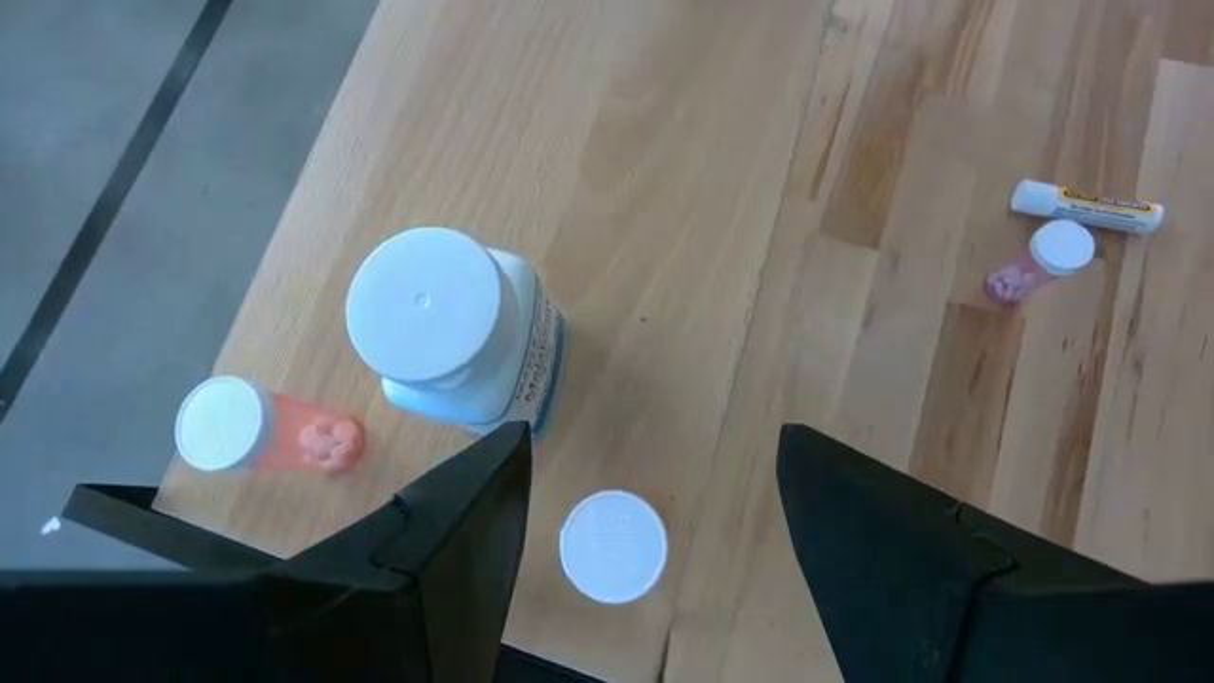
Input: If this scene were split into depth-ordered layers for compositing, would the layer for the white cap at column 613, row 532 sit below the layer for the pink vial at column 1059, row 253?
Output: no
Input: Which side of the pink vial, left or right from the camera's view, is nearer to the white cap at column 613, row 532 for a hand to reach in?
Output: left
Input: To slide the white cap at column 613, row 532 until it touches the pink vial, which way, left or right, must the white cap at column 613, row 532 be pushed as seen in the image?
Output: right
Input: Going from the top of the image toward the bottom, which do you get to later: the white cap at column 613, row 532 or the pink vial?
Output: the white cap
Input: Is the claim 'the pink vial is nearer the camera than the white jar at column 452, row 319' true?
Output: no
